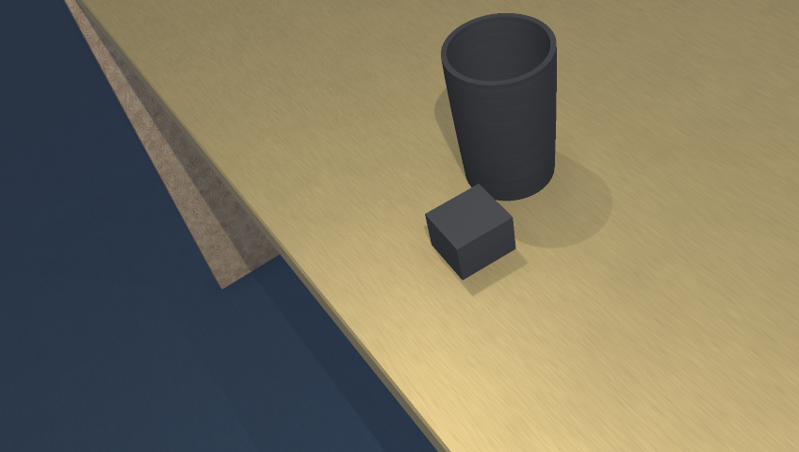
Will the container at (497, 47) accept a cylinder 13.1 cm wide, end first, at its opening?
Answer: no
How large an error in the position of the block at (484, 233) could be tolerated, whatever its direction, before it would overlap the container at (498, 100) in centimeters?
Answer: 1.7
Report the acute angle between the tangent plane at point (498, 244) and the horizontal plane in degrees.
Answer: 90
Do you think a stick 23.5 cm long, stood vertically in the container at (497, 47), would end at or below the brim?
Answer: no
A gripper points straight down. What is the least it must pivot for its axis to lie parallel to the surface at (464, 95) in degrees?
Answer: 1
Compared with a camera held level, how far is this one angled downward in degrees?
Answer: 48
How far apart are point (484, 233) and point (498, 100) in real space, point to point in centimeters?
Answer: 10.2
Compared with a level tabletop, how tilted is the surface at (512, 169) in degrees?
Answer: 87
